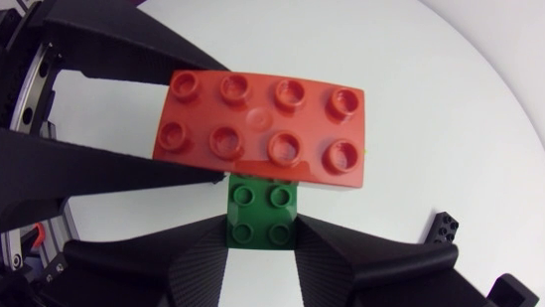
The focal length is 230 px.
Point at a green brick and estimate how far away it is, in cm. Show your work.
Pixel: (264, 208)
Edge pixels: (227, 210), (296, 214)
Size in pixels = sqrt((296 - 227)^2 + (214 - 210)^2) = 69 px
Real size ≈ 3.0 cm
Distance from the camera = focal length * real size / size in pixels = 230 * 3.0 / 69 = 10.0 cm
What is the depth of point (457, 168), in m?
0.23
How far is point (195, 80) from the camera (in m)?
0.06
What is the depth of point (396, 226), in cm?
21.8
